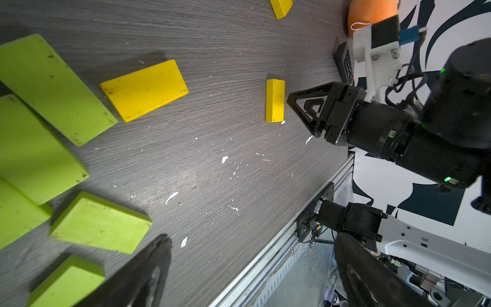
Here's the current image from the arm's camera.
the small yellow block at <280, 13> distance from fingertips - 28.5 centimetres
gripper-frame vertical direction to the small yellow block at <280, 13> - up
